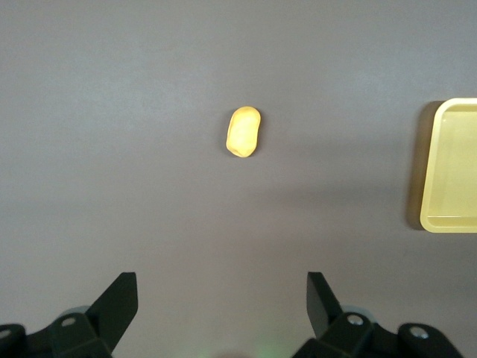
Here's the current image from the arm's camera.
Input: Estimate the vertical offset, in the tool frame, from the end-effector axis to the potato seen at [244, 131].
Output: 12.1 centimeters up
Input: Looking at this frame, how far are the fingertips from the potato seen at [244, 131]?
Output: 39.0 centimeters
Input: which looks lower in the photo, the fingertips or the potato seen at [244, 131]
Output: the fingertips
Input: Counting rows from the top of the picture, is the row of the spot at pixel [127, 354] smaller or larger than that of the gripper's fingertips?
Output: larger
